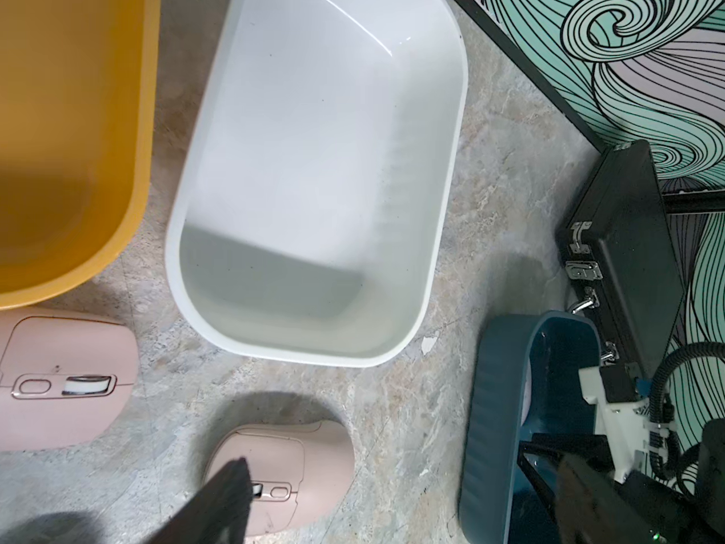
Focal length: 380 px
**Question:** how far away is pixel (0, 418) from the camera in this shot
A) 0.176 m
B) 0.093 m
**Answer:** A)

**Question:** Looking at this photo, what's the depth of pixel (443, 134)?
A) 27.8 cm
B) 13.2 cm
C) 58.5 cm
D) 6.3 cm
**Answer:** A)

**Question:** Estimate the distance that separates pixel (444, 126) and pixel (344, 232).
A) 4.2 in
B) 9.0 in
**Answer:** A)

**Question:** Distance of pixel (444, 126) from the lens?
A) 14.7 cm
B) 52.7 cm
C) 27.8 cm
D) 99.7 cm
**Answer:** C)

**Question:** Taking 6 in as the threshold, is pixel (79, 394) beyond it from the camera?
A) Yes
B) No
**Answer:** A)

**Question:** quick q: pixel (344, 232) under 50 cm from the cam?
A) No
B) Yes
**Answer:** B)

